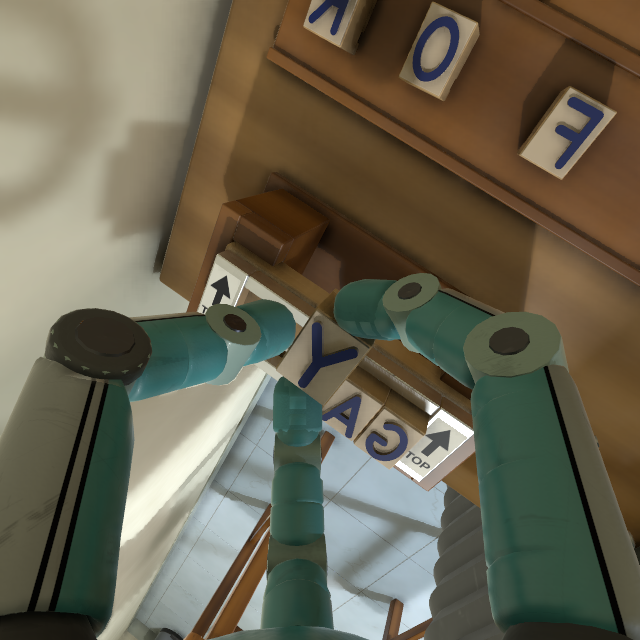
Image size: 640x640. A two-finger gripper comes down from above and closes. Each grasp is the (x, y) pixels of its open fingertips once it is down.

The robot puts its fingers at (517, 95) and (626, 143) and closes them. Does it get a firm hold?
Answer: Yes

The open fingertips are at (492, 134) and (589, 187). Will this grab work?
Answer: Yes

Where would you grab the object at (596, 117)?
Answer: [[516, 110], [603, 159]]

